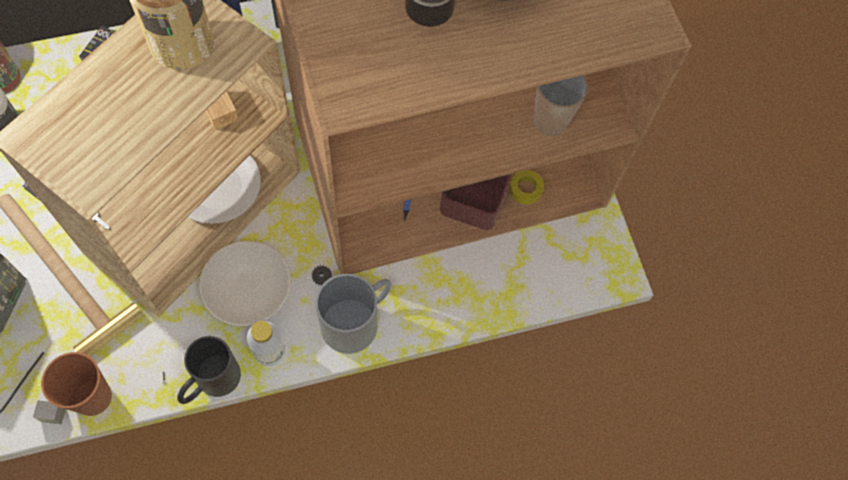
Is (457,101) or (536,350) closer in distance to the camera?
(457,101)

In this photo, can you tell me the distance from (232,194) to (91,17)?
606 millimetres

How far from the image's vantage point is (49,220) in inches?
58.65

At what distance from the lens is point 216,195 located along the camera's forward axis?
59.39 inches

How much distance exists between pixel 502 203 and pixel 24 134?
741 mm

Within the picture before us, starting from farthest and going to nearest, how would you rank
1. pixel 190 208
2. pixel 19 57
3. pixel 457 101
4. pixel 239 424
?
pixel 239 424
pixel 19 57
pixel 190 208
pixel 457 101

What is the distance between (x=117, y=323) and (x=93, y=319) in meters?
0.038

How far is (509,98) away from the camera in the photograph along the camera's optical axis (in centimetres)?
134.2

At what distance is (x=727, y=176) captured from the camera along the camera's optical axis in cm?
254.9

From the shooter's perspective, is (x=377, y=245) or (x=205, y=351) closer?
(x=205, y=351)

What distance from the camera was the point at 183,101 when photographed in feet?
3.797

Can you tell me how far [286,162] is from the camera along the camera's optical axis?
5.032ft

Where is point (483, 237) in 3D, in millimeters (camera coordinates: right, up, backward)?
(97, 4, -1503)

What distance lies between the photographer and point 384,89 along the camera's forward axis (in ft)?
3.525

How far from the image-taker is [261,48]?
119.3cm

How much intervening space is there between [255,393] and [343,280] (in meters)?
0.221

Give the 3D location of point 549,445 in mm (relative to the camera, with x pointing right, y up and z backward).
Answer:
(306, -501, -2241)
